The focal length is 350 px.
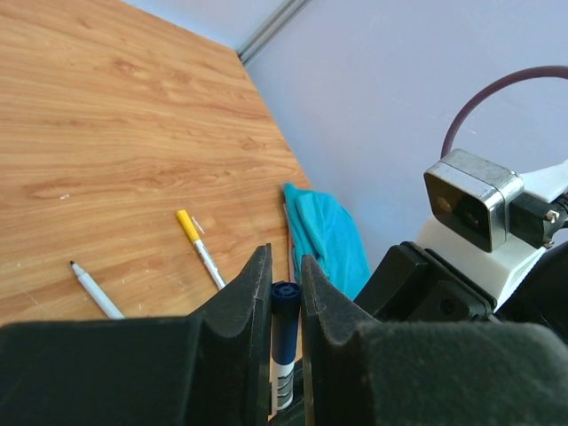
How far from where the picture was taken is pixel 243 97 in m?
0.74

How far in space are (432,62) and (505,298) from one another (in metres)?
0.64

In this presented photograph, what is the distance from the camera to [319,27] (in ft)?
2.56

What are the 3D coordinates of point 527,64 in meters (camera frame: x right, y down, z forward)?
(0.420, -0.268, 0.604)

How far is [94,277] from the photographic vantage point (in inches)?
12.31

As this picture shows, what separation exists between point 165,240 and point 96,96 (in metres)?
0.20

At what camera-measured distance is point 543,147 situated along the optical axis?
0.61 metres

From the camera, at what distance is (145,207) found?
39.7 centimetres

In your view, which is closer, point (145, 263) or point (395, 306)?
point (395, 306)

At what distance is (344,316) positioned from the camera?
0.08 m

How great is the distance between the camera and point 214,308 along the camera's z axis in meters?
0.09

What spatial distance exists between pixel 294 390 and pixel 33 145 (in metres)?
0.33

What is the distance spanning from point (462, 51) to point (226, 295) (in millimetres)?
735

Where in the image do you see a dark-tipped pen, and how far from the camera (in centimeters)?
[93, 288], 30.0 centimeters

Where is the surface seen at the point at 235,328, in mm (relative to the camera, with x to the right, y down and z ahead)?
(-11, 23, 71)

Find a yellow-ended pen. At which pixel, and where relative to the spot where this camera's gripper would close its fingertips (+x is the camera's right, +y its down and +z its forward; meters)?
[197, 247], offset (-0.110, 0.019, 0.269)

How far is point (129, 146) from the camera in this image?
422mm

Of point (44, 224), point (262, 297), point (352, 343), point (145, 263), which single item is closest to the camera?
point (352, 343)

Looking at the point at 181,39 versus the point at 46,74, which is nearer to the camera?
the point at 46,74

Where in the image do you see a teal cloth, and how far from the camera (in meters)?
(324, 232), 0.618 meters
